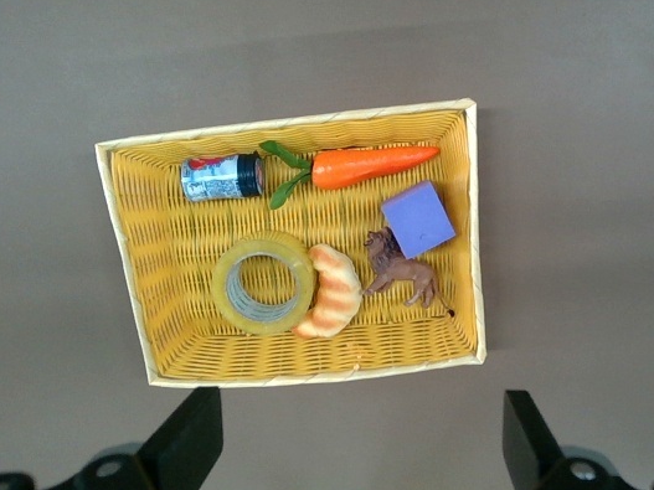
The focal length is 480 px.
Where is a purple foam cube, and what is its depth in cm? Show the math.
Pixel: (416, 215)
Opposite edges: (404, 192), (432, 247)
Size in pixels = sqrt((432 - 404)^2 + (247 - 192)^2) = 62 px
True size: about 6.5 cm
Depth = focal length * true size / size in pixels = 480 * 6.5 / 62 = 50.3 cm
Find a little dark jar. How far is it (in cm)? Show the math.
Pixel: (220, 178)
Opposite edges: (181, 180), (261, 174)
Size in pixels = sqrt((261 - 181)^2 + (180 - 174)^2) = 80 px
True size: about 8.3 cm
Depth = focal length * true size / size in pixels = 480 * 8.3 / 80 = 49.8 cm
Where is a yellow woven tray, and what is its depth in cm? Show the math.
Pixel: (174, 240)
Opposite edges: (125, 270), (477, 231)
Size in pixels = sqrt((477 - 125)^2 + (270 - 231)^2) = 354 px
True size: about 38.4 cm
Depth = focal length * true size / size in pixels = 480 * 38.4 / 354 = 52.1 cm
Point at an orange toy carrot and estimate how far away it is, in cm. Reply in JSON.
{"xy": [336, 169], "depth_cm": 52.2}
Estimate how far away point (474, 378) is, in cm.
61.4
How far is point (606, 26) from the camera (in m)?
0.531
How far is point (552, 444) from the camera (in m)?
0.117
